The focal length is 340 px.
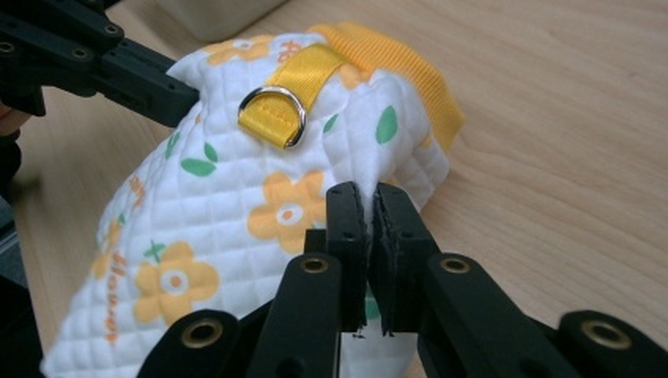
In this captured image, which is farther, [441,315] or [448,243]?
[448,243]

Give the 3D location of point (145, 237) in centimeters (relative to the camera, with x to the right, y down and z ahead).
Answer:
(-5.7, 1.5, 10.3)

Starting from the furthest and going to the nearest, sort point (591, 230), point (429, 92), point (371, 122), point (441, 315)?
point (591, 230) > point (429, 92) > point (371, 122) > point (441, 315)

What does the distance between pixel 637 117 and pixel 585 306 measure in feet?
0.362

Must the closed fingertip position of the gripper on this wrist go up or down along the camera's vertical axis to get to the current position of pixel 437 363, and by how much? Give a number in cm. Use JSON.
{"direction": "down", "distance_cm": 2.7}

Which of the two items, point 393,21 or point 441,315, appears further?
point 393,21

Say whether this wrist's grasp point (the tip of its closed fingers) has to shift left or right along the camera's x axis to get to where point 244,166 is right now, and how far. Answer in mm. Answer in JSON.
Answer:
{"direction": "left", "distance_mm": 36}

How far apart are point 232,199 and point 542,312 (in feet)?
0.438

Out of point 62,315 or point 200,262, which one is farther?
point 62,315

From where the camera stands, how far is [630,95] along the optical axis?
187mm

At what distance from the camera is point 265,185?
0.104 metres

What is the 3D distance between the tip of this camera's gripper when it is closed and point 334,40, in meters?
0.066

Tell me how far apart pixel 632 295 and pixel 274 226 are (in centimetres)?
14.7

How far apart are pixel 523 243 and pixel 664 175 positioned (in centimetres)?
7.4

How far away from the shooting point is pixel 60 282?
21.0 cm

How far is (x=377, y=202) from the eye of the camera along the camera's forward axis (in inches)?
3.57

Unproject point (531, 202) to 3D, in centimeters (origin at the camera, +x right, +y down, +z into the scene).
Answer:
(9.8, 0.7, 16.8)

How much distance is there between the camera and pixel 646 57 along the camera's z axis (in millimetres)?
199

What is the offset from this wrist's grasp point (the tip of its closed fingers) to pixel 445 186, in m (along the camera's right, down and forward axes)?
(0.051, -0.008, 0.072)

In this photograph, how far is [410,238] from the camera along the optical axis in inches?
2.86

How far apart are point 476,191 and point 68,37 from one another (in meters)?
0.212

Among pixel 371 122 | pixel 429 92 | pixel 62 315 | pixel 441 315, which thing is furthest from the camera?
pixel 62 315

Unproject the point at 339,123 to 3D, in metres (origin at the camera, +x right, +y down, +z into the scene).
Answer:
(0.002, -0.019, 0.101)

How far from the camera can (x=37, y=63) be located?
0.461 feet

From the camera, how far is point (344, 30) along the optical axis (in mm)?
141

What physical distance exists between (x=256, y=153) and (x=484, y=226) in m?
0.119

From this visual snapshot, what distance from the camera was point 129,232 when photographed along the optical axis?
110mm
